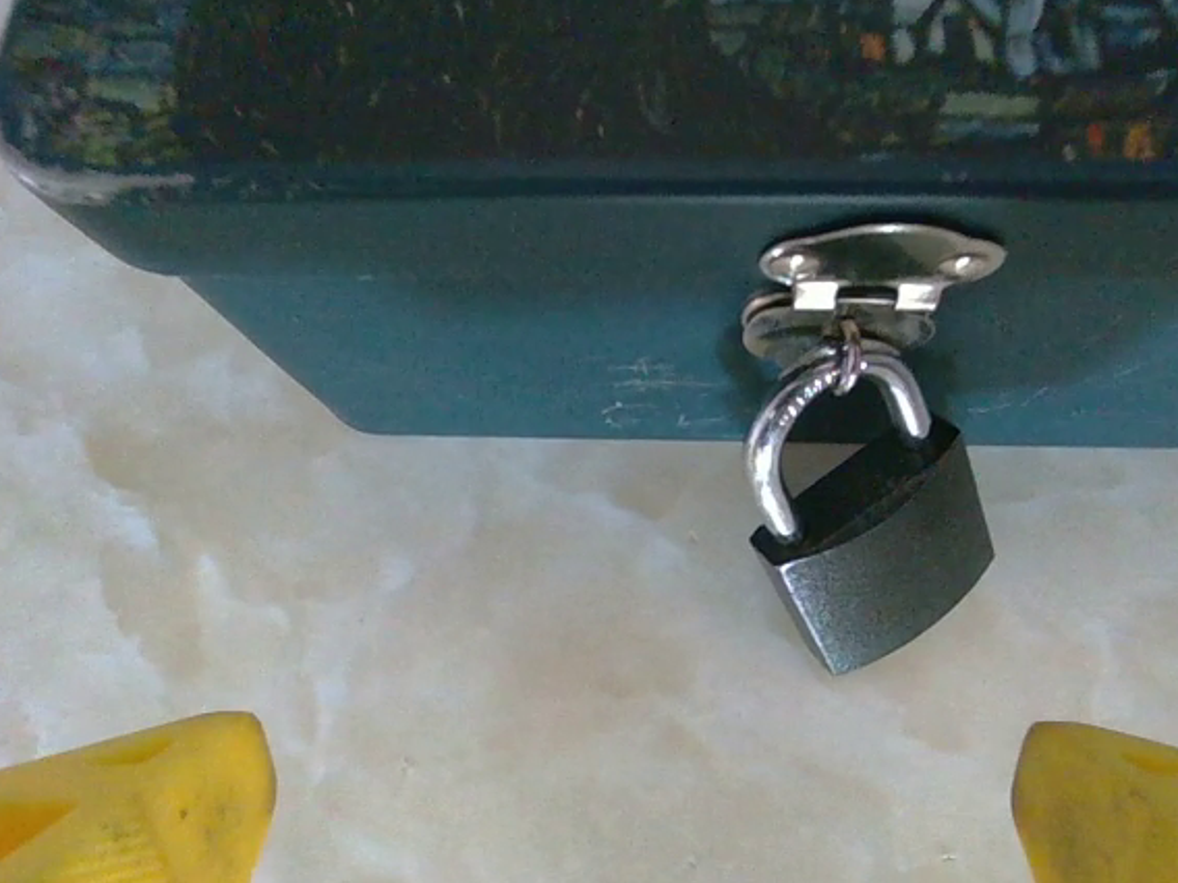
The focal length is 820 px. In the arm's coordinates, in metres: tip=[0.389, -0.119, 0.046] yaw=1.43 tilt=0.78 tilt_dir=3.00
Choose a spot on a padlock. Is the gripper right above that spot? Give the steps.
Padlock: pixel (882, 544)
Where the gripper would land: (643, 753)
Gap right in the image ≈ 0.032 m
Gap up in the image ≈ 0.027 m
Image right, in the arm's axes = (cos(yaw), sin(yaw)) = (cos(1.43), sin(1.43)) = (0.140, 0.990)
Image up, in the arm's axes = (-sin(yaw), cos(yaw)) = (-0.990, 0.140)
Move = gap right × image right + gap up × image up = 0.032 × (0.140, 0.990) + 0.027 × (-0.990, 0.140) = (-0.022, 0.035) m
Target = tip + move = (0.389, -0.119) + (-0.022, 0.035) = (0.367, -0.084) m
Distance to move = √((-0.022)² + 0.035²) = 0.041 m
Lined up (within 0.02 m)? 0.041 ≥ 0.02, so no
